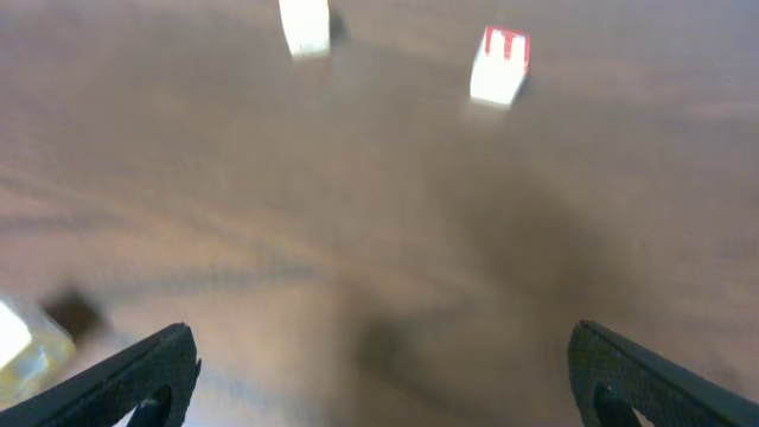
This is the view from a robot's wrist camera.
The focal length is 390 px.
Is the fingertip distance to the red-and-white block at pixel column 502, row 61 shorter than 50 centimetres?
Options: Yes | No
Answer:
Yes
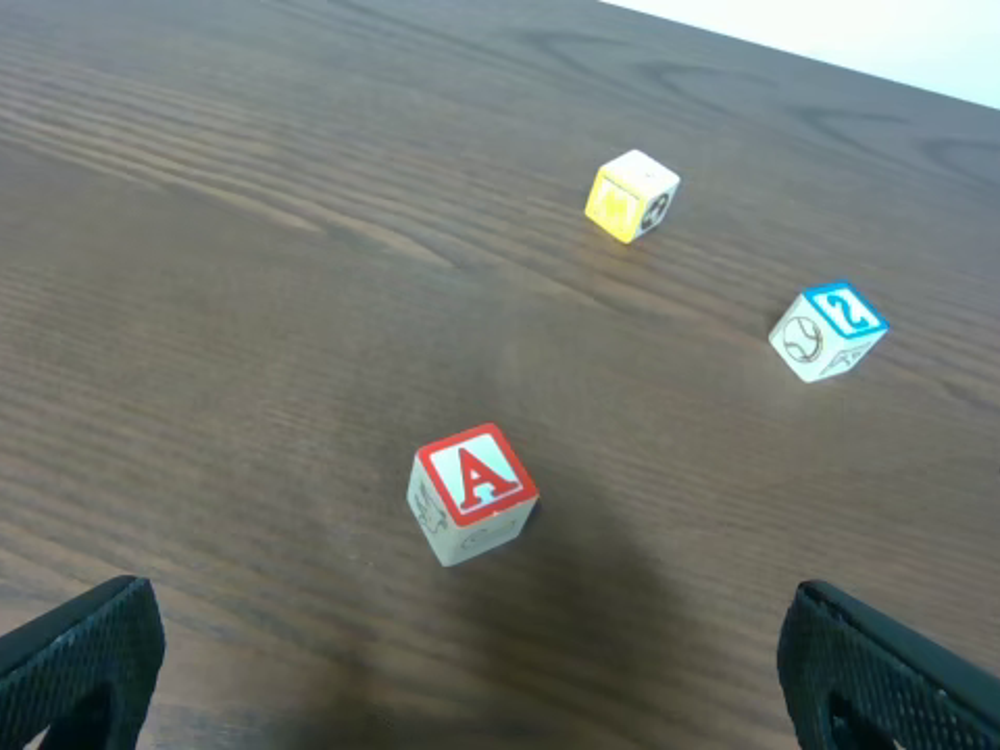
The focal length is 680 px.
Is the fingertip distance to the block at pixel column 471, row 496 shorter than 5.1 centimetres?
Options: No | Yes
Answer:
No
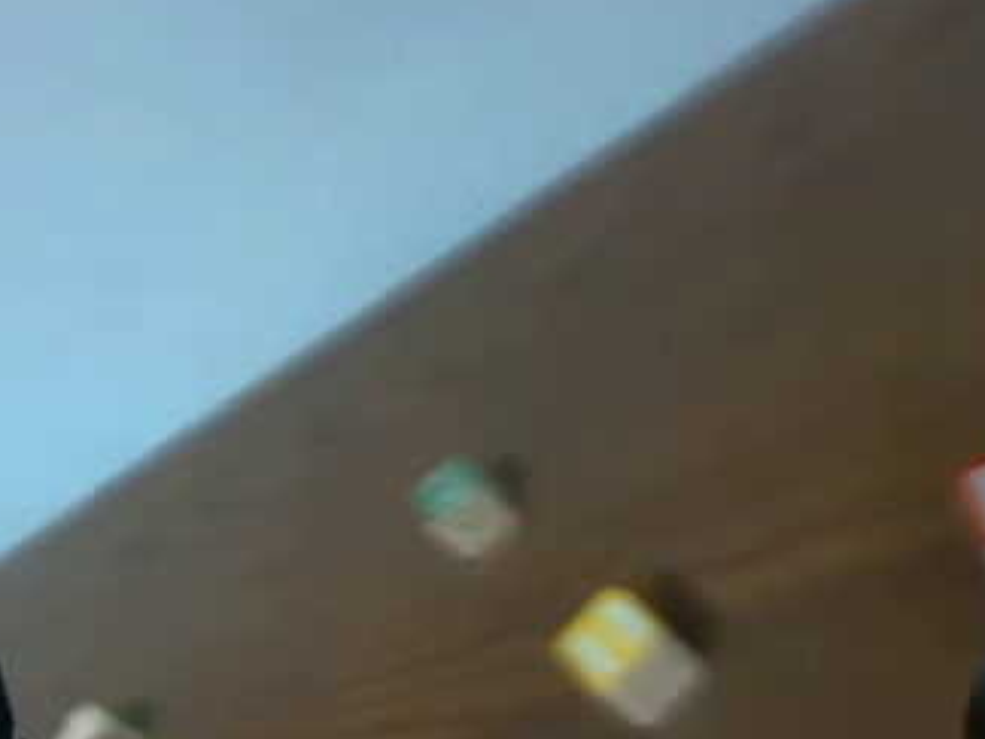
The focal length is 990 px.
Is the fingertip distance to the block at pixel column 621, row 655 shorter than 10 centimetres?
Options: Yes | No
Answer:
No
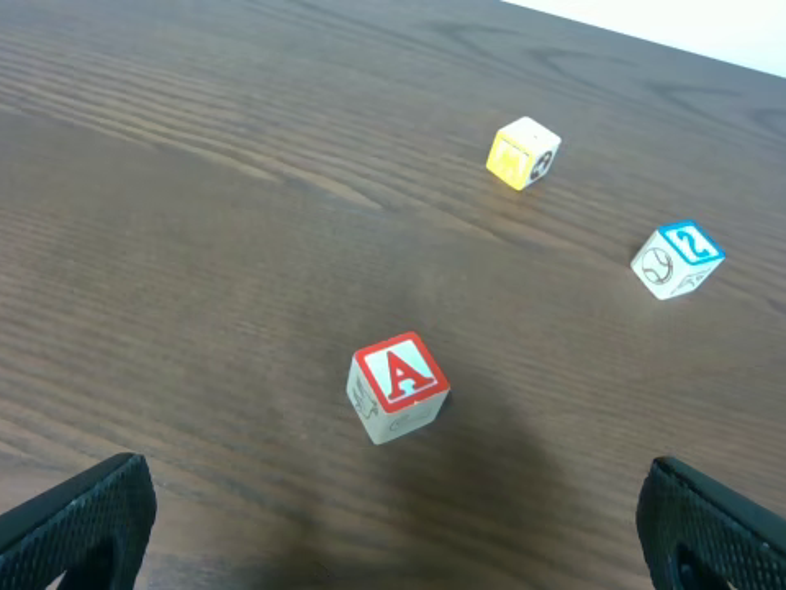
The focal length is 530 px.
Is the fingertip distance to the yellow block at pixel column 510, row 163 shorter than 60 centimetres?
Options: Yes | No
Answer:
Yes
